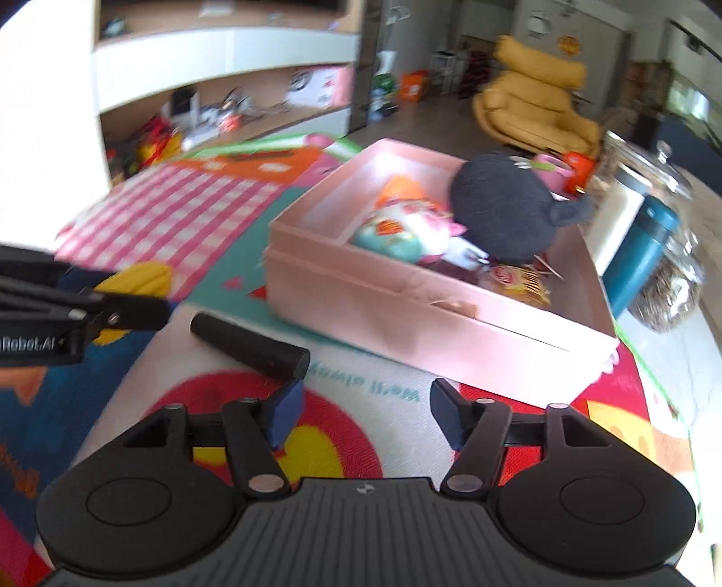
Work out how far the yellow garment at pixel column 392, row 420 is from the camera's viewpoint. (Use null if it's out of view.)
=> null
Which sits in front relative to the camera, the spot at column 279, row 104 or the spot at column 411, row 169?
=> The spot at column 411, row 169
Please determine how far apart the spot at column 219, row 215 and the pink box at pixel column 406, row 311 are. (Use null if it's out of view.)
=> 219 mm
